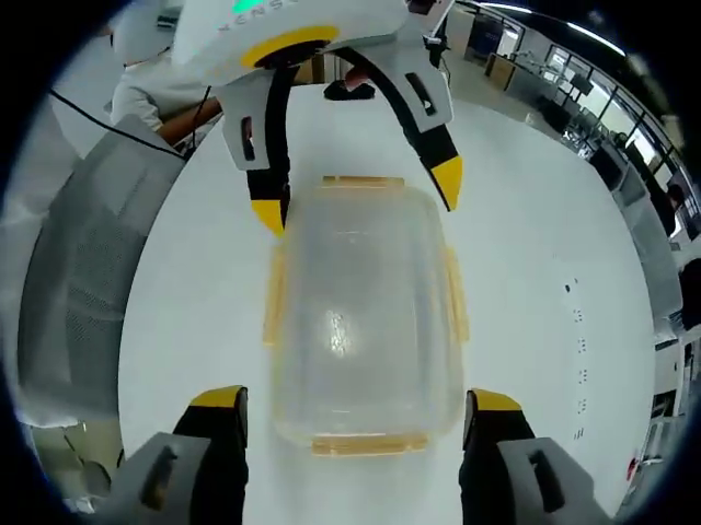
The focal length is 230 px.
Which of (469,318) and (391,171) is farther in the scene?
(391,171)

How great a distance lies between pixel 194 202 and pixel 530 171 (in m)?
0.576

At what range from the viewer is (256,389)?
174mm

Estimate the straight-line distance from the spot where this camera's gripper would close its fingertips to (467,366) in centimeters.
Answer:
11.6

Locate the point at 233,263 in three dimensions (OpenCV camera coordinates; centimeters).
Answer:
(-12.4, -1.7, 21.9)

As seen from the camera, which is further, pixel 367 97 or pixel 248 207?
pixel 367 97

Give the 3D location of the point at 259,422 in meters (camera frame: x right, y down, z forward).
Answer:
(-0.082, 0.126, 0.163)

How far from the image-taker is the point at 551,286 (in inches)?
8.70

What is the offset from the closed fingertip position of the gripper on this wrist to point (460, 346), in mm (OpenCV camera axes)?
(90, 7, 65)

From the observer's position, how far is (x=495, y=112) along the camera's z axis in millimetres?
406

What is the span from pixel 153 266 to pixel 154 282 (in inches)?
1.01

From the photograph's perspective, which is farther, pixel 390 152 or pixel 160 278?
pixel 390 152

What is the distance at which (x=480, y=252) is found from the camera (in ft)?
0.763

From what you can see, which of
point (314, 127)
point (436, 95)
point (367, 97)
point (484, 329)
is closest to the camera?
point (436, 95)

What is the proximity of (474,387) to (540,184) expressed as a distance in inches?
15.28

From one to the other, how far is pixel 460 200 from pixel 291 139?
0.858 feet

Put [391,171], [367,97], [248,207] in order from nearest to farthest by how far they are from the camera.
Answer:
[248,207], [391,171], [367,97]

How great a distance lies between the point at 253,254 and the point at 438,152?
194mm

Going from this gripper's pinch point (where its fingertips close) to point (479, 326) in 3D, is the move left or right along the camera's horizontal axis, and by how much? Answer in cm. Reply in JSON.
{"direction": "right", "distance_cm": 11.4}

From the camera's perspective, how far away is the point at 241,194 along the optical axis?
255 millimetres

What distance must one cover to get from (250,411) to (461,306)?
0.221 meters

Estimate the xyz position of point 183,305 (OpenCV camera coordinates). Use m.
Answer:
(-0.182, 0.028, 0.199)

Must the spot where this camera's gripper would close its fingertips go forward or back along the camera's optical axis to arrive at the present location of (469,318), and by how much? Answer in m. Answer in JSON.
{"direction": "forward", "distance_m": 0.076}

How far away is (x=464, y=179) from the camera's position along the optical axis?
0.910 ft

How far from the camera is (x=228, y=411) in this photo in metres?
0.074

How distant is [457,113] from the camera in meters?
0.367

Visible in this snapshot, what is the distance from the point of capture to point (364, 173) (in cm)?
26.8
